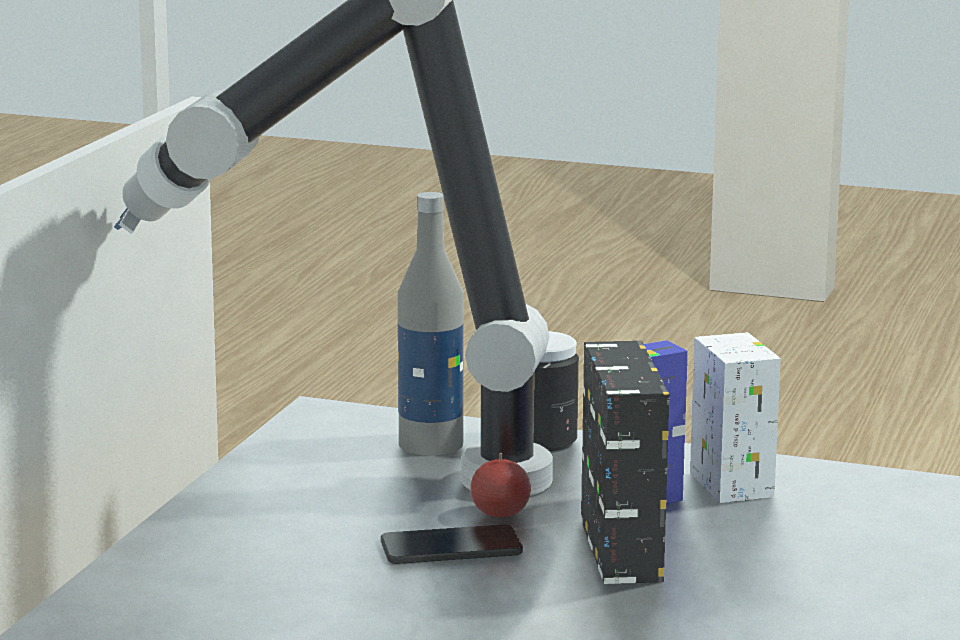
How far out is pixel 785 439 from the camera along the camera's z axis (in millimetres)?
5054

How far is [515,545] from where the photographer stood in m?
2.49

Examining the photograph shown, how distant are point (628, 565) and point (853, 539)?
0.27 m

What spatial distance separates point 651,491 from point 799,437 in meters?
2.73

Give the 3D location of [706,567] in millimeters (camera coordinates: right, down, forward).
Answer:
(233, 255, 2456)

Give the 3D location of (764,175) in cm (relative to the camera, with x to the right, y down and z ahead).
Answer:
(70.9, -36.0, 594.6)

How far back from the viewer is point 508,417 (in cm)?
262.3

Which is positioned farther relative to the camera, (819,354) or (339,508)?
(819,354)

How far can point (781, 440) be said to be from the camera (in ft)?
16.56

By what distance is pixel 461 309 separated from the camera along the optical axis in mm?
2734

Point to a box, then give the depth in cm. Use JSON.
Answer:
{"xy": [734, 417], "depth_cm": 259.7}

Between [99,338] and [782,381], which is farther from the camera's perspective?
[782,381]

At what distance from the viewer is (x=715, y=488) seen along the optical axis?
263.3 centimetres

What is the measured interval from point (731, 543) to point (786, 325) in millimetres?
3336

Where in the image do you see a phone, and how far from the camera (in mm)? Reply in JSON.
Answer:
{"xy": [451, 544], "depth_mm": 2490}

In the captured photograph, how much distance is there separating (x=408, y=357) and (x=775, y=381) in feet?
1.40

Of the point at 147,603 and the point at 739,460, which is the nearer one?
the point at 147,603

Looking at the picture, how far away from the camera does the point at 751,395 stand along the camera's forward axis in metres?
2.60

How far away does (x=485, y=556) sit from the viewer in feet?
8.12
